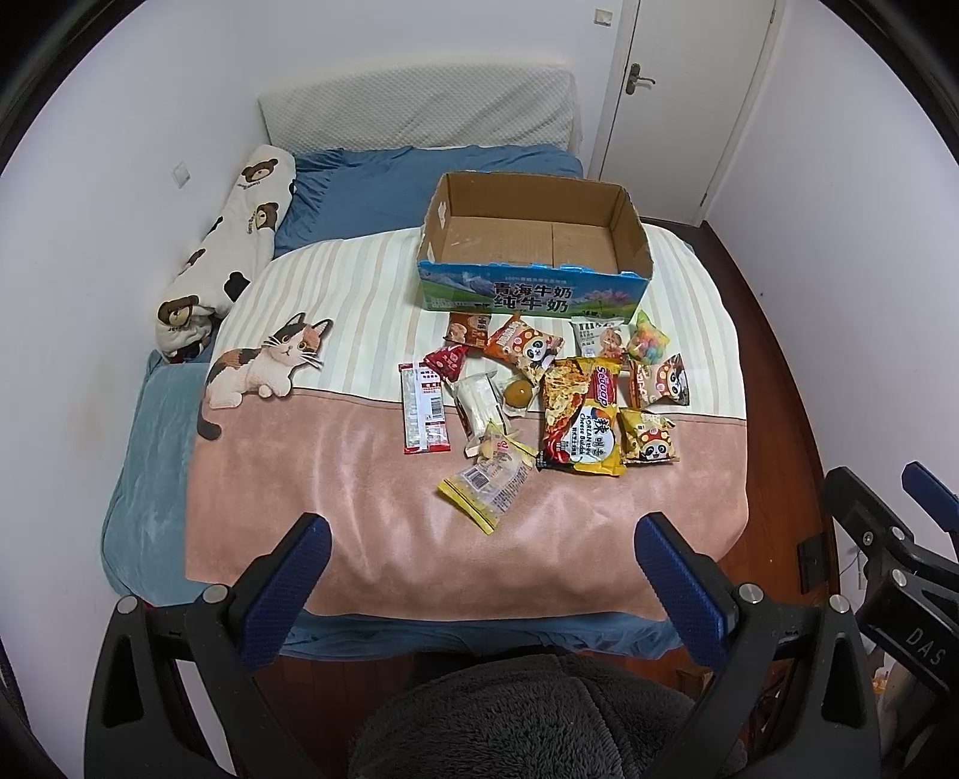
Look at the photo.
Q: In the wrist camera's frame, what's the left/right, up/down and forward/back translation from the long red-and-white sachet at column 423, row 408 to the big yellow noodle packet at column 582, row 414? Answer in centimeters. Use signs: + is right and down and forward. Return JSON.
A: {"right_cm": 18.3, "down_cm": 0.7, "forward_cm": -0.5}
Q: vertically in the picture, does the open cardboard box at column 534, row 240 go down or up to reach the big yellow noodle packet at column 582, row 414? Return JSON.
A: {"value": "down"}
Q: Is the long red-and-white sachet at column 423, row 408 less broad than 2 centimeters? Return JSON.
A: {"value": false}
